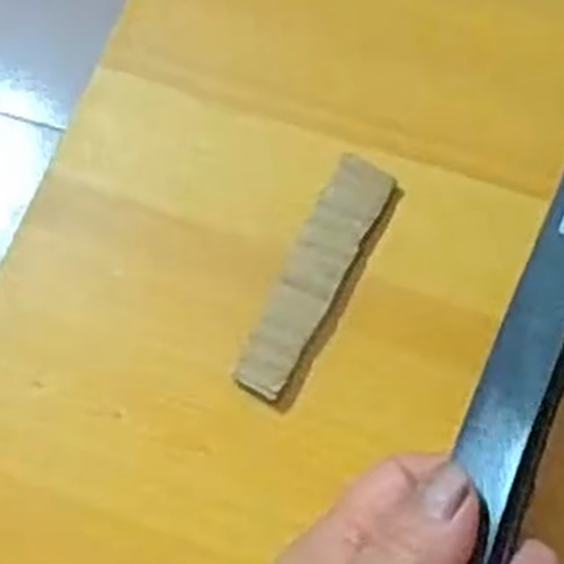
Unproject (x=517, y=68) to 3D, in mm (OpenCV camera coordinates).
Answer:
(85, -77, 374)

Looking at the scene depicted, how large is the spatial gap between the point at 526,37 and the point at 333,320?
130 mm

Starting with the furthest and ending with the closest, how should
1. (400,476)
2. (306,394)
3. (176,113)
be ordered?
1. (176,113)
2. (306,394)
3. (400,476)

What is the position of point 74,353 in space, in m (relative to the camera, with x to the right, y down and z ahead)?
(-0.067, 0.023, 0.339)

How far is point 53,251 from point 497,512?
0.556ft

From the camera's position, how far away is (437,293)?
34.1 cm

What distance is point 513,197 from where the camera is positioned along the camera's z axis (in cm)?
35.7

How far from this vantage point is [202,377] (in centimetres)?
33.6

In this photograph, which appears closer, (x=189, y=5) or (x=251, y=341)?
(x=251, y=341)

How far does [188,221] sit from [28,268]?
5.5 cm

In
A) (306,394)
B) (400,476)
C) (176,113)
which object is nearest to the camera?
(400,476)

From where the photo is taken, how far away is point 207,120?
37.0 centimetres

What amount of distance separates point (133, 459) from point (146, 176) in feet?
0.318

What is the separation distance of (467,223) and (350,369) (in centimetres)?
6.5

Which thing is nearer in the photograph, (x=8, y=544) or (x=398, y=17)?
(x=8, y=544)

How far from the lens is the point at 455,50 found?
378 millimetres

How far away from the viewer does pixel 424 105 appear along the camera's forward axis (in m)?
0.373

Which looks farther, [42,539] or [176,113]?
[176,113]

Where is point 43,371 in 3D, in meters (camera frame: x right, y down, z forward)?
(-0.076, 0.029, 0.337)

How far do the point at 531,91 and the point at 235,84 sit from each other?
107 millimetres

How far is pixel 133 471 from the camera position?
0.327 metres

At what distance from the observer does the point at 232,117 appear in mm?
370

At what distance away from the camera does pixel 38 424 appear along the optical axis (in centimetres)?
33.1
